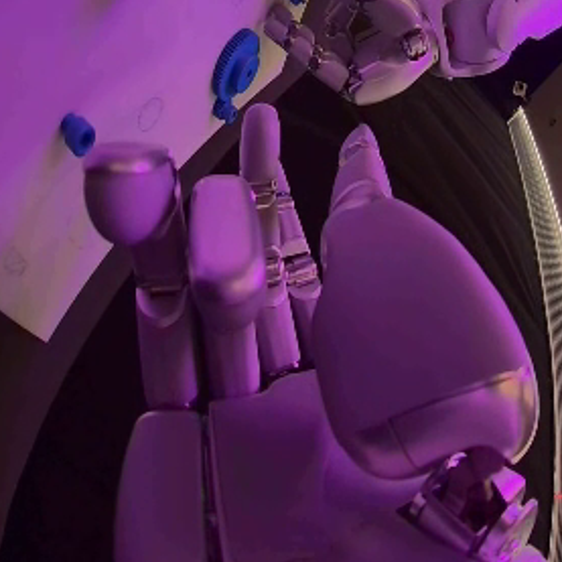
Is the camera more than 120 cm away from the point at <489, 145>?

yep

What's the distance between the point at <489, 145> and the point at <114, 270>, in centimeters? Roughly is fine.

222 cm

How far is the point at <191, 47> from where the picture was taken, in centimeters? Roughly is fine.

16 cm

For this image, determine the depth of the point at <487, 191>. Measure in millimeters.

1245 mm

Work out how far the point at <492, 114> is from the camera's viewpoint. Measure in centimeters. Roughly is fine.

176 cm

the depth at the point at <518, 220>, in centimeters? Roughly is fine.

134 cm

